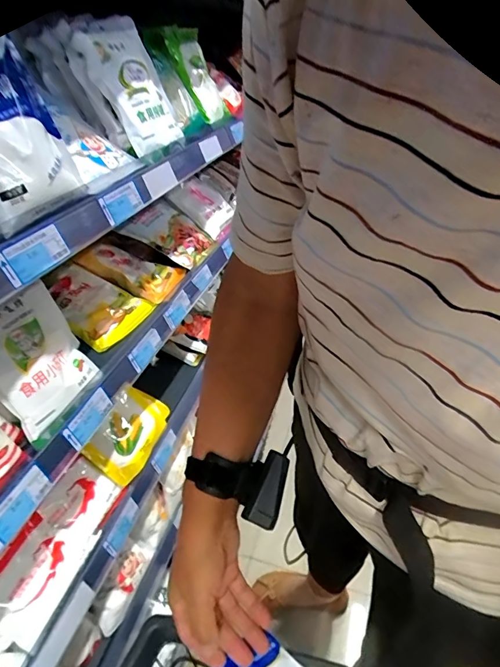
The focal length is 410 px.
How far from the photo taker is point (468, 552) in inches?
12.51

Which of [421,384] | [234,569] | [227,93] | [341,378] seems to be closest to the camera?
[421,384]

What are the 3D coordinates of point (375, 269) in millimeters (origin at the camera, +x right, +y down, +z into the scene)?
(65, -33, 210)

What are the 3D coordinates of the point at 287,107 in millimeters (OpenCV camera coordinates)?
(21, -128, 231)

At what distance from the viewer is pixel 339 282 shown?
0.779ft

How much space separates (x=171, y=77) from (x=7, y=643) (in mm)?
853

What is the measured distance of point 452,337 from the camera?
0.636 ft

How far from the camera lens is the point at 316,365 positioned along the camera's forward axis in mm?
356

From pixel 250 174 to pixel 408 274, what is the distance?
0.148 m

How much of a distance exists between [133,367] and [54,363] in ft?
0.445

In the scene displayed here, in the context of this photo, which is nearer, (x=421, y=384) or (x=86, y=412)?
(x=421, y=384)

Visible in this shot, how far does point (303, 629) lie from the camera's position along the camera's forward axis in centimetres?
106.0

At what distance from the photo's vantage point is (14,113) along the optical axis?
0.376m

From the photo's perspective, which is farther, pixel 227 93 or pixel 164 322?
pixel 227 93

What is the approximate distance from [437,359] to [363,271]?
0.192 feet

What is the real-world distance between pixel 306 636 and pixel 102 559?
0.730 metres

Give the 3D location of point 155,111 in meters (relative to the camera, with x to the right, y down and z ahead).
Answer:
(-0.138, -0.324, 0.596)

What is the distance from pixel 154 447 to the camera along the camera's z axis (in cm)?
71.9

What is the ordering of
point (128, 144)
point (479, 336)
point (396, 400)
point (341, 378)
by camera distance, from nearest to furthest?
point (479, 336) → point (396, 400) → point (341, 378) → point (128, 144)

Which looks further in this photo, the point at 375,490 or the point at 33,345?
the point at 33,345

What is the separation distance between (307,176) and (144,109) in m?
0.434

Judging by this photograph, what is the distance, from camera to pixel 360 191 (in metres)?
0.205

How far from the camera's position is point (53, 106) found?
0.507 metres
